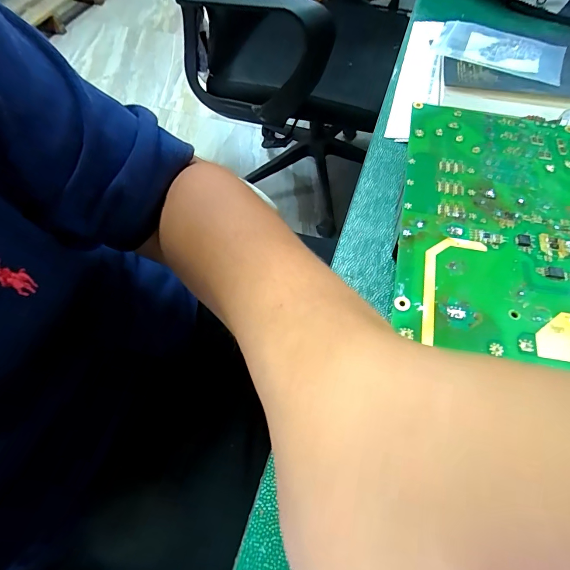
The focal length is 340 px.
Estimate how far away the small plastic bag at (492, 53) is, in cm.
32.7
